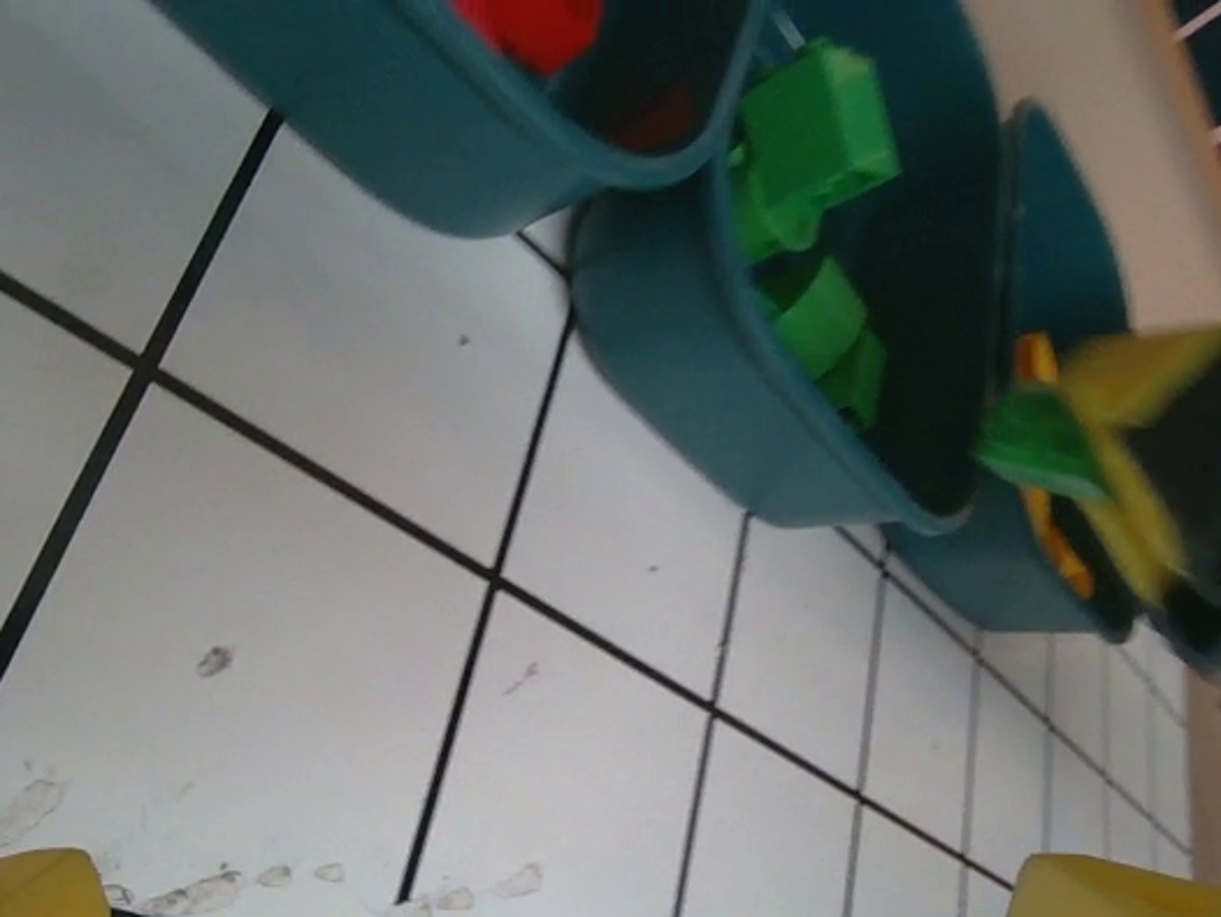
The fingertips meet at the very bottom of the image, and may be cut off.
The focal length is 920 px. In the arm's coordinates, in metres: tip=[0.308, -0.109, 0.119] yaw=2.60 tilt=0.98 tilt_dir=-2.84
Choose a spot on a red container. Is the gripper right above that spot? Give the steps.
Red container: at (384, 117)
Where the gripper would land: (130, 831)
Gap right in the picture: about 0.024 m
Gap up in the picture: about 0.148 m
Picture right, in the arm's axes = (cos(yaw), sin(yaw)) = (cos(2.60), sin(2.60)) = (-0.857, 0.516)
Picture up, in the arm's axes = (-sin(yaw), cos(yaw)) = (-0.516, -0.857)
Move = gap right * picture right + gap up * picture up = 0.024 * (-0.857, 0.516) + 0.148 * (-0.516, -0.857) = (-0.097, -0.114) m
Target = tip + move = (0.308, -0.109) + (-0.097, -0.114) = (0.211, -0.223) m
Length of the move = sqrt((-0.097)^2 + (-0.114)^2) = 0.150 m
Lined up (within 0.02 m)? 0.150 >= 0.02, so no
